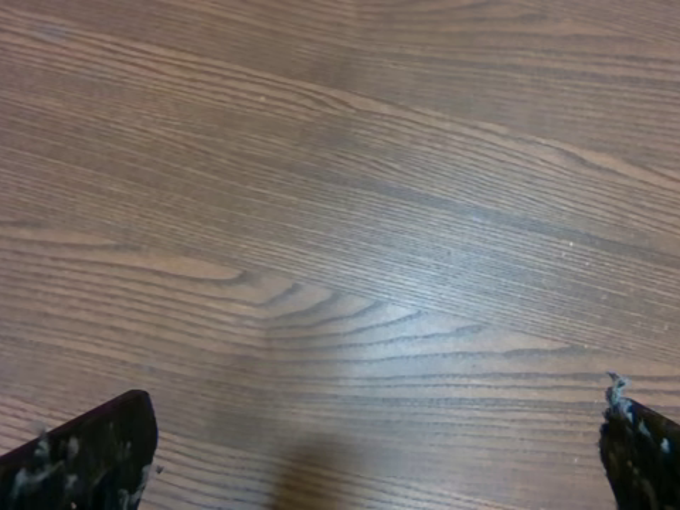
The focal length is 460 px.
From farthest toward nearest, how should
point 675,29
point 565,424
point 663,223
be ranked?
point 675,29 → point 663,223 → point 565,424

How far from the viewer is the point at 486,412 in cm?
32.7

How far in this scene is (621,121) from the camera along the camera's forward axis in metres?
0.37

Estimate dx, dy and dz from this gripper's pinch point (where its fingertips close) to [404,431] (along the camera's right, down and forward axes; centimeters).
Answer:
(3.8, 9.2, 23.1)

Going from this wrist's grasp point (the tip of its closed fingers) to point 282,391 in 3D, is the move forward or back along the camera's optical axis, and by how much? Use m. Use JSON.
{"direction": "forward", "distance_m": 0.237}

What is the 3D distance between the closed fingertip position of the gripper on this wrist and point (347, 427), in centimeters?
24.8

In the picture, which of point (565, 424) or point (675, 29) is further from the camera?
point (675, 29)

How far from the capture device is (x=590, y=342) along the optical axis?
13.24 inches

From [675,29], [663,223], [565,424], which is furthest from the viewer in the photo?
[675,29]

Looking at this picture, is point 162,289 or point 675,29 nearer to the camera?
point 162,289

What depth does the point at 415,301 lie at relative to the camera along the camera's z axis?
0.34 metres

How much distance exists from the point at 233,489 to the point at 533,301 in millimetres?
255

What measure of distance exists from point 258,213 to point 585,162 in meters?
0.27

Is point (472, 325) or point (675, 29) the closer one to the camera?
point (472, 325)

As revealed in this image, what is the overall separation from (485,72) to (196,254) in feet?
0.91

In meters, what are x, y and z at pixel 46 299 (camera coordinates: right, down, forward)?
(-0.207, 0.032, 0.346)

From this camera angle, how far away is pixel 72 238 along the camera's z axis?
35.5cm

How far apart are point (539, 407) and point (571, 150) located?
0.21 metres

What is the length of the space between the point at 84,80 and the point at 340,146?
207 millimetres

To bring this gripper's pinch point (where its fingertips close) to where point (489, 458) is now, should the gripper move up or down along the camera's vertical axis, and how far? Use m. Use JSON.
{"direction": "down", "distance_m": 0.113}

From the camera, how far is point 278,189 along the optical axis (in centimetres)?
36.1

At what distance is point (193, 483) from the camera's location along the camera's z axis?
0.32 meters

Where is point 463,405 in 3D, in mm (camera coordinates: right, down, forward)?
(91, 110, 329)

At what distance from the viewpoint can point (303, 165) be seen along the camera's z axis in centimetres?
36.5

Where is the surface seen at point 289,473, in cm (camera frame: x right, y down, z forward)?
(-3.4, 15.1, 32.1)

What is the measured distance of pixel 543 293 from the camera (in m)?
0.34

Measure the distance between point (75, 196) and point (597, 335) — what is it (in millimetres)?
409
